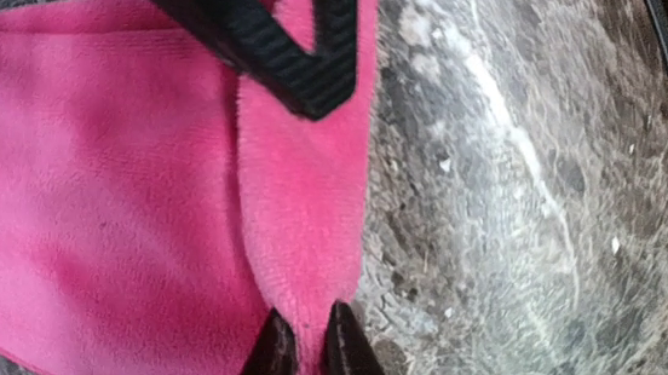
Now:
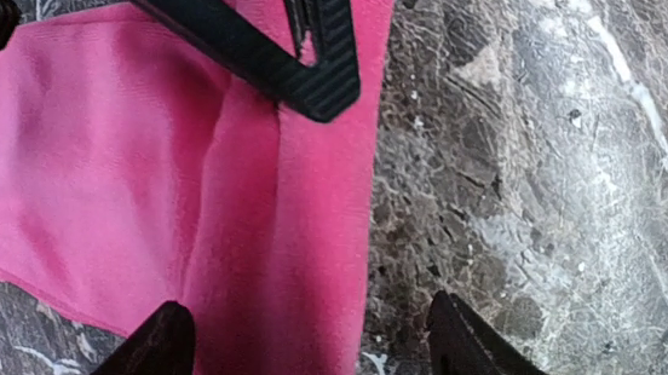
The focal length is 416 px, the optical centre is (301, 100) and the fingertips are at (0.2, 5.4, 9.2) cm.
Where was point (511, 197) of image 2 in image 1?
[370, 240]
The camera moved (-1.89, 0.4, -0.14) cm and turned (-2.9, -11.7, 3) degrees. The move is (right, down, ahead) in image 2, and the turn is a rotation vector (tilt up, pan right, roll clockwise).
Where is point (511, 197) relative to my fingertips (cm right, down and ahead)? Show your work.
In image 1: (370, 240)
Lens distortion: too large to triangulate
Depth by eye ≈ 11.7 cm
Right of the camera ≈ 6.6 cm
Down from the camera ≈ 3.0 cm
From the fingertips = (right, down, depth) − fingertips = (6.6, 3.0, 11.7) − (0.2, 5.4, 9.2) = (6.4, -2.4, 2.5) cm
Between the fingers? no
